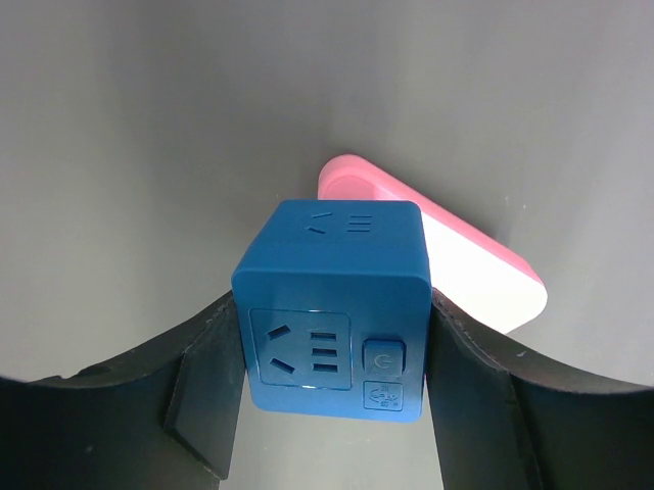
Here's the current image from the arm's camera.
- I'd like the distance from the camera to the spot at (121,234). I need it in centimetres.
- 20.4 centimetres
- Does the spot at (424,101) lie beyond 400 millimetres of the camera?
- No
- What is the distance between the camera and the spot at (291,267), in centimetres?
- 11.3 centimetres
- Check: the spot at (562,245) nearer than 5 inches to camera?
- No
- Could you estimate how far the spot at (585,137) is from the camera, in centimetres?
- 22.6 centimetres
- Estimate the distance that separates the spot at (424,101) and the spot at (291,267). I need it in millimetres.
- 132 millimetres
